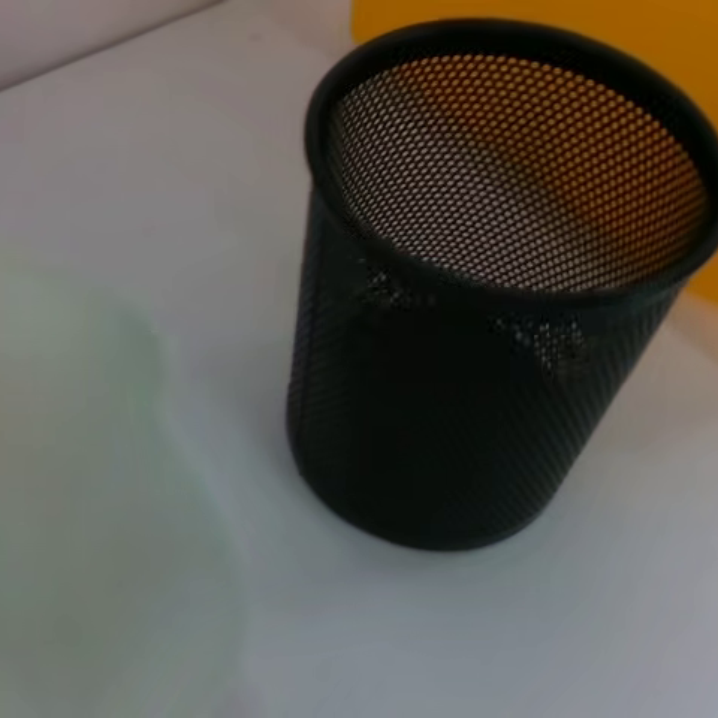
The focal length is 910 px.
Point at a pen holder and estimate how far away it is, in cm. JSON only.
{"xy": [506, 299], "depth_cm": 15.7}
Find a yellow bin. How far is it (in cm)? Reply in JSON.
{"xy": [714, 47], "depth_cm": 23.5}
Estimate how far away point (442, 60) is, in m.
0.205
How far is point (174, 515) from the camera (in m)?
0.237
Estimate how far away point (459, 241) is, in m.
0.240
